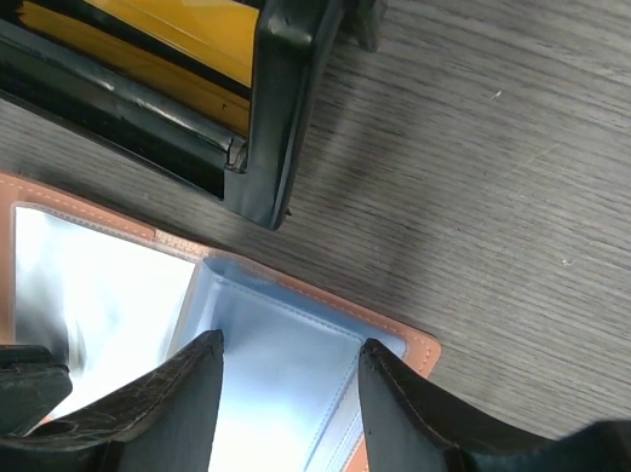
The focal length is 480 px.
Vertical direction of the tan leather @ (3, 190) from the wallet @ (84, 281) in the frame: up
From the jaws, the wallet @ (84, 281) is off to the left as seen in the photo.
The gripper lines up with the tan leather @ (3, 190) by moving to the left.
